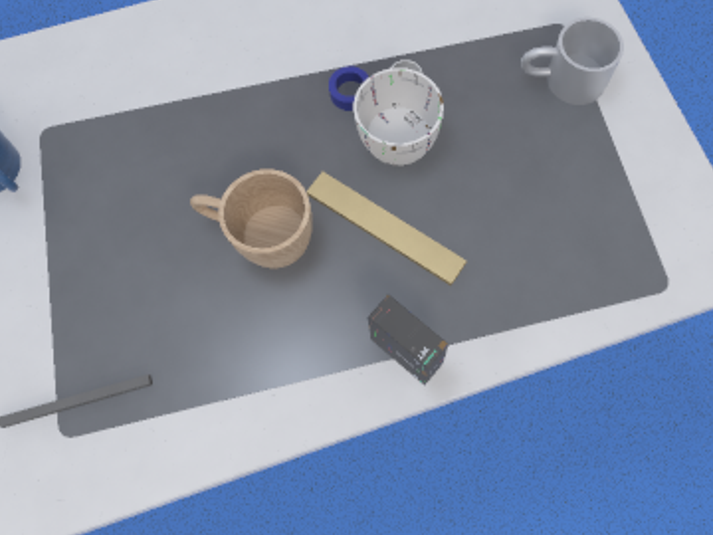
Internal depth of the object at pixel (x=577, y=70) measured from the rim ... 62 mm
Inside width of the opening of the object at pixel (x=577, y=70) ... 62 mm
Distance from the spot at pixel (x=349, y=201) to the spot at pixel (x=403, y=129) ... 105 mm
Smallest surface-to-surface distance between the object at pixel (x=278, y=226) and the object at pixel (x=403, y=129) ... 85 mm
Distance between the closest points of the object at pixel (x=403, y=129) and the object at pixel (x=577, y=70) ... 109 mm
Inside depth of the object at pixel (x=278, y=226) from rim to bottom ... 65 mm
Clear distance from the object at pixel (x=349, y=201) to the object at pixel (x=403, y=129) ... 44 mm
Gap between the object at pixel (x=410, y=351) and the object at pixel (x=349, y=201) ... 64 mm
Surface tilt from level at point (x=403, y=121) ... 0°
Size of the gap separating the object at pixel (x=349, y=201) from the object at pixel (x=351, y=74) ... 84 mm
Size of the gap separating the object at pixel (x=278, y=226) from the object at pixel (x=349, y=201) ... 19 mm
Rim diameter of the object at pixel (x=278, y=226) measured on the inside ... 78 mm
